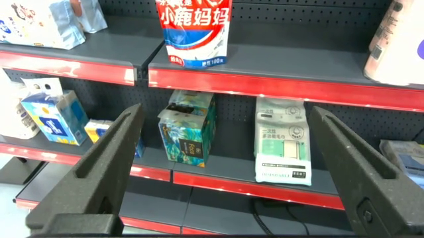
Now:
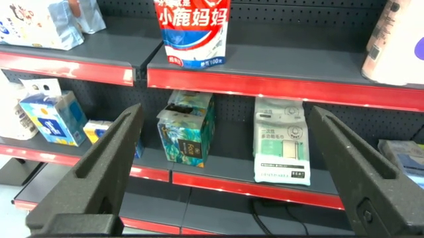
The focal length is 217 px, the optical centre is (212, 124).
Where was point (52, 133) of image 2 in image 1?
[53, 133]
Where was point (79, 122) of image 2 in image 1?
[80, 121]
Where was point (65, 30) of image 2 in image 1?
[67, 30]
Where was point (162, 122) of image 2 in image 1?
[163, 122]
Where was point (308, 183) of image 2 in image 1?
[309, 183]
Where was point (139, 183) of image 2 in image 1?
[140, 182]
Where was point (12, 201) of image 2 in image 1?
[14, 200]
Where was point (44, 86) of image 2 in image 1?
[46, 85]
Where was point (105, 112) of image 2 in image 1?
[106, 111]
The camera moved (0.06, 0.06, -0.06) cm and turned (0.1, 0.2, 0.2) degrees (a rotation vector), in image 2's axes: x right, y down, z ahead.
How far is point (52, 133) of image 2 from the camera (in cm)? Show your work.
Match in image 1: (53, 133)
Lens distortion: small
With the camera's turn undone = (53, 133) rotated by (-0.1, -0.2, -0.2) degrees = (52, 134)
Parallax in y = 134 − 133 = 1 px, too small to triangulate
Estimated depth ≈ 75.8 cm
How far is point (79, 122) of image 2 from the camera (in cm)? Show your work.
Match in image 1: (80, 121)
Lens distortion: small
With the camera's turn undone = (80, 121) rotated by (-0.1, -0.2, -0.2) degrees = (79, 122)
Parallax in x = 79 − 79 = 0 px, too small to triangulate
Estimated depth ≈ 76.6 cm
